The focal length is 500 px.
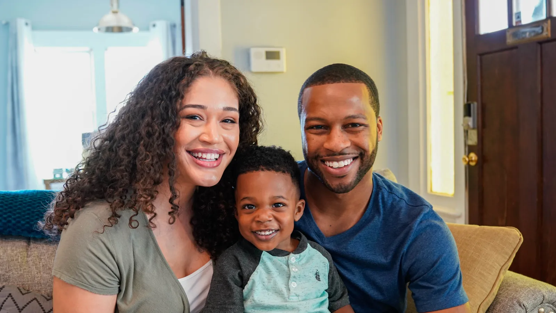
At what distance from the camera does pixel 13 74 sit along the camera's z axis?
5.75 m

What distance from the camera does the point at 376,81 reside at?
3.46 metres

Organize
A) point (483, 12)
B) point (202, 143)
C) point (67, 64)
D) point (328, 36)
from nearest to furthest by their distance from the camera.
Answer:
point (202, 143) → point (483, 12) → point (328, 36) → point (67, 64)

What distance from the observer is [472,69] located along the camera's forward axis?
2887 mm

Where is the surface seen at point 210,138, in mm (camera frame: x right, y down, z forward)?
(-176, -46, 1296)

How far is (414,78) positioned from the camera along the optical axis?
328cm

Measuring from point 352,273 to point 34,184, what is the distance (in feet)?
17.4

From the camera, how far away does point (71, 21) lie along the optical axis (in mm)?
5977

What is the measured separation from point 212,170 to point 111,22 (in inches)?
122

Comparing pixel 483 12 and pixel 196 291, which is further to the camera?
pixel 483 12

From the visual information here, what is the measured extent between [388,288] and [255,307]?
39 centimetres

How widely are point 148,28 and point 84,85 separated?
104 centimetres

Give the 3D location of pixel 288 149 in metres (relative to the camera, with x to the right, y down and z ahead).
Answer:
(0.07, -0.05, 3.28)

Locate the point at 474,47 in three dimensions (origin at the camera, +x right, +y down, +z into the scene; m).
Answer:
(1.13, -0.63, 2.87)

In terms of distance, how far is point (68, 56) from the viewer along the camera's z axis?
602cm

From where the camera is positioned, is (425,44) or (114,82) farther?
(114,82)

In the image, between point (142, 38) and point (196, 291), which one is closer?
point (196, 291)

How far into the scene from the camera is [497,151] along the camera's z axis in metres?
2.76

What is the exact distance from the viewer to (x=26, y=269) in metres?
1.62

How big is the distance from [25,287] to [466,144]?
95.1 inches

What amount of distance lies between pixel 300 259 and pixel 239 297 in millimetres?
207

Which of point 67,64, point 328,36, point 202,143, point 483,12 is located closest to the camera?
point 202,143

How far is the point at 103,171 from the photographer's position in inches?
51.6
